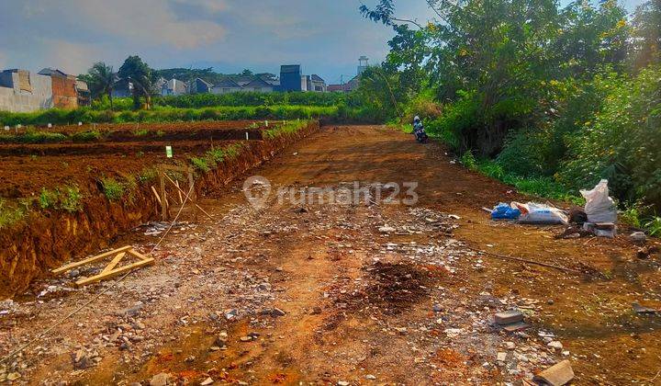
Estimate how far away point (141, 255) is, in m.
6.539
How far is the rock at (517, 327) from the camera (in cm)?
441.0
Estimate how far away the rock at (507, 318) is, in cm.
449.6
